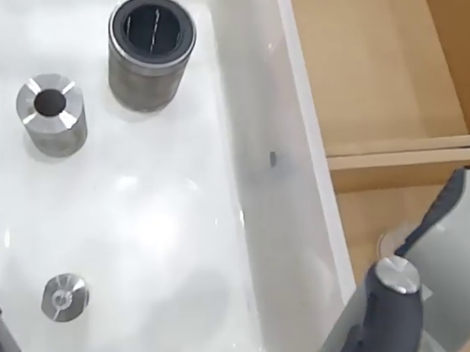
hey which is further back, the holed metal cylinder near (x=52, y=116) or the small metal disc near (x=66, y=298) the holed metal cylinder
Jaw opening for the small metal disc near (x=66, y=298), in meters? 0.024m
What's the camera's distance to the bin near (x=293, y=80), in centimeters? 21.3cm
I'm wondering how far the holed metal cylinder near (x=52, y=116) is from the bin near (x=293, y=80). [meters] 0.144m
